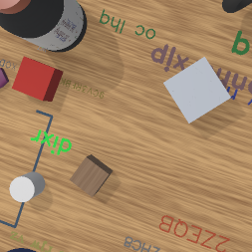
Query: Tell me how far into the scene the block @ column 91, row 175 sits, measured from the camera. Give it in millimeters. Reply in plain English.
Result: The camera sees the block @ column 91, row 175 at a depth of 360 mm.
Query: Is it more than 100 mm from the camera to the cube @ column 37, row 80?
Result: Yes.
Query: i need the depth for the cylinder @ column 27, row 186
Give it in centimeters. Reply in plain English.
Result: Looking through the camera, the cylinder @ column 27, row 186 is about 36.0 cm away.
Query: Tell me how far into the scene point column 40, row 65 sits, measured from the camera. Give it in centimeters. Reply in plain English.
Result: Point column 40, row 65 sits 35.8 cm from the camera.
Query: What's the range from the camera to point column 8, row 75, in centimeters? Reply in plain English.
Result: In camera coordinates, point column 8, row 75 has a depth of 38.9 cm.
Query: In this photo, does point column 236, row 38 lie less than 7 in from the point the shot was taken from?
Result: No.
